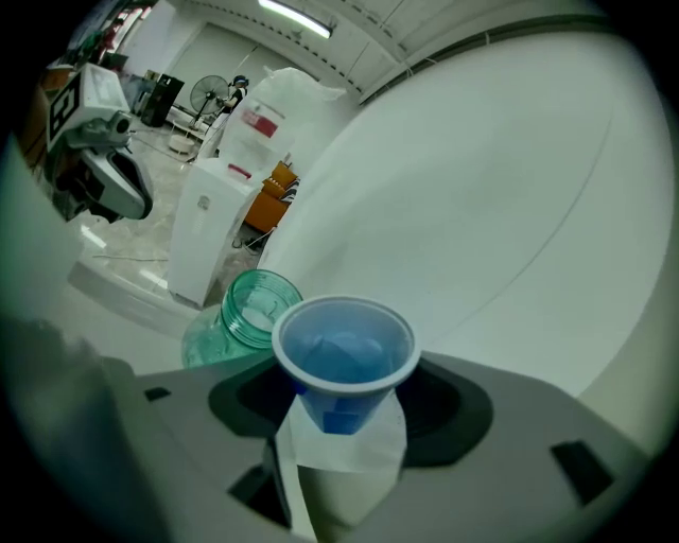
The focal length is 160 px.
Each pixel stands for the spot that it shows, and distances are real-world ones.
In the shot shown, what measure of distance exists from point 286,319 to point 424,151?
0.360 metres

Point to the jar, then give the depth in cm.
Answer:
(243, 313), 10.7 cm

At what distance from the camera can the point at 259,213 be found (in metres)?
1.666

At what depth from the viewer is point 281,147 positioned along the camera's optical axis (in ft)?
1.817

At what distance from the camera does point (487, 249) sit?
0.113 meters

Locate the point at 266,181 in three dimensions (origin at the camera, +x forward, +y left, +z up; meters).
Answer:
(1.498, 0.813, 0.919)

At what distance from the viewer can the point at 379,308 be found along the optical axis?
0.093m

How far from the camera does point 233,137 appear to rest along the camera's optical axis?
0.461 m

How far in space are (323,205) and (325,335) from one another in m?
0.576

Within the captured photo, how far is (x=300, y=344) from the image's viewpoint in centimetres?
9.4

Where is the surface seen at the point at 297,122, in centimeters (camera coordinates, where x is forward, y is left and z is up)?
(251.9, 92.0, 295.1)

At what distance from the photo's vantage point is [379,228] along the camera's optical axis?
25.0cm

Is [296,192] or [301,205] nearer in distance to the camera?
[301,205]

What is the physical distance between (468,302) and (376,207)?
0.766 ft

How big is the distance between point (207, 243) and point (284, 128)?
63.1cm

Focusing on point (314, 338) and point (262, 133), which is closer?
point (314, 338)

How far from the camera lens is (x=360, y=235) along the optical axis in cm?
28.3

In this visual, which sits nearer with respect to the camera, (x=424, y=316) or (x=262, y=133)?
(x=424, y=316)

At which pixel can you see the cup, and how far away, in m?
(343,356), 0.099 m
